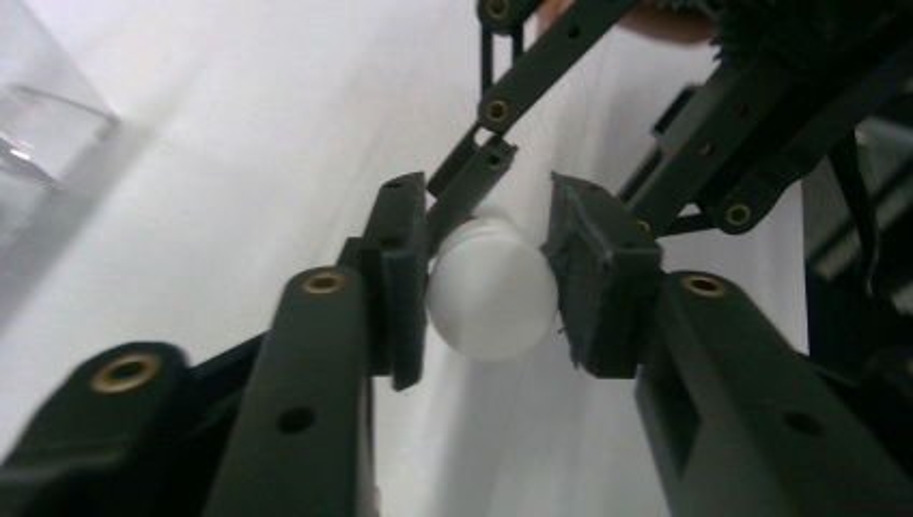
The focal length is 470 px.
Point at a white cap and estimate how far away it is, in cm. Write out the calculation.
Position in the image: (489, 294)
Endpoints: (446, 340), (532, 246)
Span in pixels = √((532 − 446)² + (340 − 246)²) = 127 px
Actual span ≈ 2.2 cm
Distance = focal length × actual span ÷ span in pixels = 470 × 2.2 ÷ 127 = 8.1 cm
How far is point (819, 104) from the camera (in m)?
0.106
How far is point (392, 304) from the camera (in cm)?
7.4
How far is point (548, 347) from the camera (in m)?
0.181
